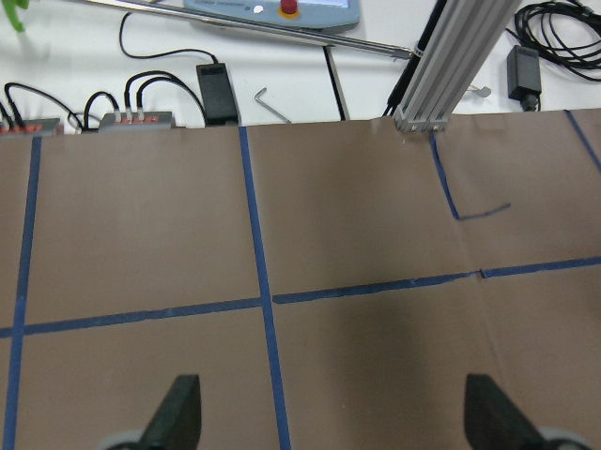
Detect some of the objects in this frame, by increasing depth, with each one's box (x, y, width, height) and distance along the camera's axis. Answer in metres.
1. black power adapter: [196, 63, 43, 63], 0.623 m
2. coiled black cable: [136, 76, 70, 45], 0.647 m
3. black power adapter: [507, 46, 35, 66], 0.737 m
4. coiled black cable: [506, 0, 95, 82], 0.841 m

